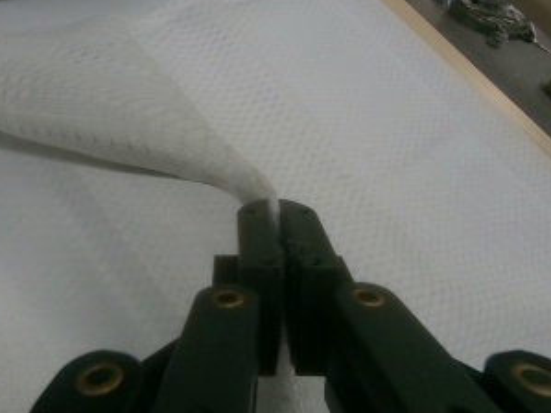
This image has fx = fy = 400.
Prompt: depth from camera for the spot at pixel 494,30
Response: The camera is separated from the spot at pixel 494,30 by 1930 mm.

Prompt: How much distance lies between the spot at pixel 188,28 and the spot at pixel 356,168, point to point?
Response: The distance separating the spot at pixel 188,28 and the spot at pixel 356,168 is roughly 158 mm.

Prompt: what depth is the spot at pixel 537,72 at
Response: The depth of the spot at pixel 537,72 is 1946 mm.

